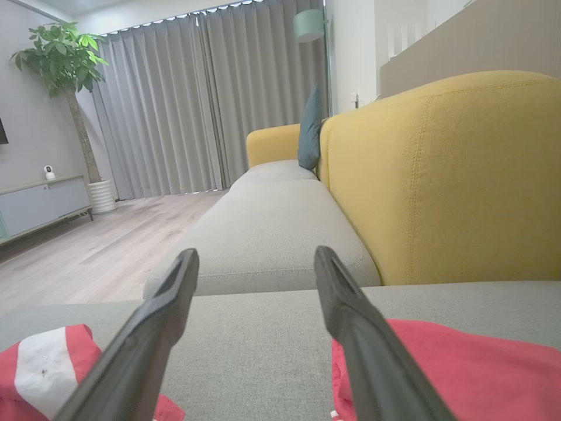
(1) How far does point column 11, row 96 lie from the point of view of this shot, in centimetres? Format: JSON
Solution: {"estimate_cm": 242}
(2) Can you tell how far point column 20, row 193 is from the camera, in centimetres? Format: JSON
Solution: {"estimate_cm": 207}
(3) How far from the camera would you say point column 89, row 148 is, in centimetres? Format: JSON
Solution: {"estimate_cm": 316}
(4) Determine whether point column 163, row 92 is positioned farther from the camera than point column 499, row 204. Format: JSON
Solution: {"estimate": true}
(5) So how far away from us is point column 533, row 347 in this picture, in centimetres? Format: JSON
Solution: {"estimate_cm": 26}
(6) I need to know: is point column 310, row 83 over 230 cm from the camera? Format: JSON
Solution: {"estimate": true}
